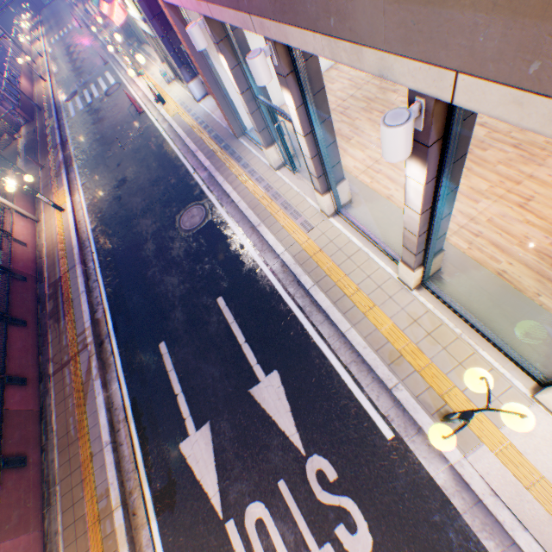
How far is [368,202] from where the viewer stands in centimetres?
728

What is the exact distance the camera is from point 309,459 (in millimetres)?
5398

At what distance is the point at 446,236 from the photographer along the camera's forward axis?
615 cm

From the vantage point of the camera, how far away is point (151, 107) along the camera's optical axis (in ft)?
51.2

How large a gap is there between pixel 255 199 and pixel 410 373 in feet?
21.3

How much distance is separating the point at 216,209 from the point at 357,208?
492 cm

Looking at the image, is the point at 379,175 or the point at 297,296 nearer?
the point at 297,296

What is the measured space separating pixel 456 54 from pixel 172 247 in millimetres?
9089

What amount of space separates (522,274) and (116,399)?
10.0m

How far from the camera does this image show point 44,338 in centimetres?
959

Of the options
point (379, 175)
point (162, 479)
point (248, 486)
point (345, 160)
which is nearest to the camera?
point (248, 486)

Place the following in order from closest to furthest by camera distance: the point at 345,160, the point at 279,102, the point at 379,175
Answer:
the point at 379,175, the point at 345,160, the point at 279,102

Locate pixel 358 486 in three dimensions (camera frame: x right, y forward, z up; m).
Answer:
(1.48, 4.95, -3.77)

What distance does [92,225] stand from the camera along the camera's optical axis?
1226 centimetres

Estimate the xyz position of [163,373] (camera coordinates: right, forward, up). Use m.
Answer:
(-3.06, 7.50, -2.64)

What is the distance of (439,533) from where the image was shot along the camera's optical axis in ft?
14.2

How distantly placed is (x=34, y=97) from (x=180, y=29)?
2851cm

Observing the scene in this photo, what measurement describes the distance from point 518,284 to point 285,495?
6010 mm

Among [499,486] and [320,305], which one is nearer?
[499,486]

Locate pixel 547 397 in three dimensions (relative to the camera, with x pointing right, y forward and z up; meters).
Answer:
(4.01, 4.08, -1.79)

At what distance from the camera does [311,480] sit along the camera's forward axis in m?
5.23

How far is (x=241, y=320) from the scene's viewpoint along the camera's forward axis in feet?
24.1

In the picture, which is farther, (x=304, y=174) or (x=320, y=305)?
(x=304, y=174)
